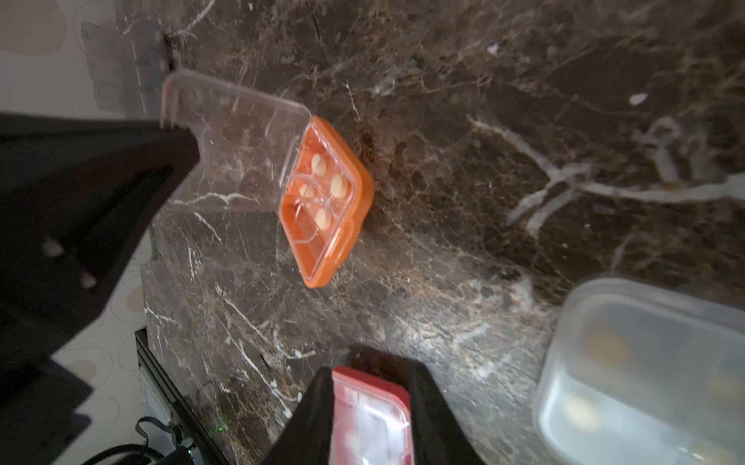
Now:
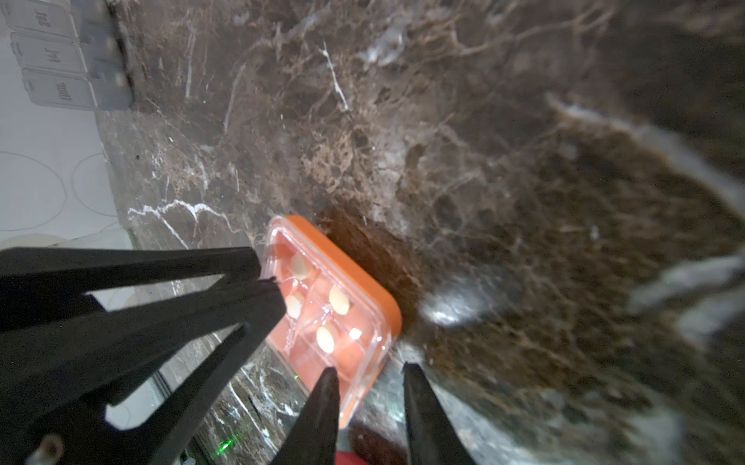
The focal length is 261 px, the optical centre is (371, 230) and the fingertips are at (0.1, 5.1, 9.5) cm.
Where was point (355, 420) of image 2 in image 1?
[354, 342]
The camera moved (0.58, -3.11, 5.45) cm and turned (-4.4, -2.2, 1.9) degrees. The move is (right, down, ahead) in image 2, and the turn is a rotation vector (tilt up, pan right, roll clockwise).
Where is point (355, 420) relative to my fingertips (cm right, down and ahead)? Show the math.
In image 1: (354, 342)
Lens distortion: small
With the camera's turn undone = (354, 342) rotated by (4.4, 2.2, -1.9) degrees = (368, 319)
Disparity in y = 319 - 420 = -101 px
Pixels from centre = 319 - 230 = 89 px
Depth = (focal length * move down - pixels from centre * move ahead) / disparity = (261 * (-3.11) - 89 * 5.45) / (-101) = (-811.71 - 485.05) / (-101) = -1296.76 / (-101) = 12.8 cm
Right of the camera ~ -0.8 cm
Down from the camera ~ 8.7 cm
From the fingertips = (right, down, depth) - fingertips = (-0.8, 8.7, 12.8) - (0.1, 5.1, 9.5) = (-0.9, 3.6, 3.3) cm
Between the fingers? no
